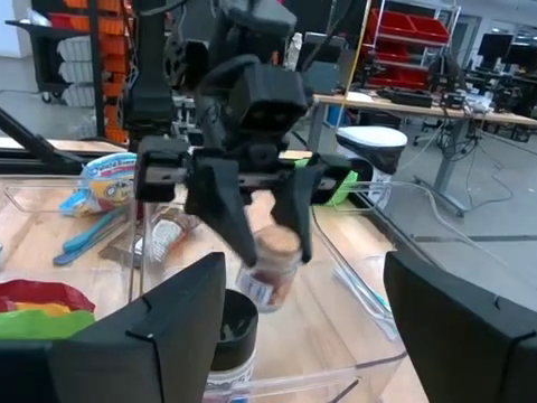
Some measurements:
To be level with the cork stopper, the gripper must still advance 13.1 centimetres.
To be level with the small jar located at (263, 281), the gripper must still advance 11.6 centimetres.
Aligning the claw with the small jar located at (263, 281) in the tool frame takes 1.5 centimetres to the left and 8.0 centimetres down.
Taken left-right from the claw, the cork stopper is located 0.6 centimetres to the left.
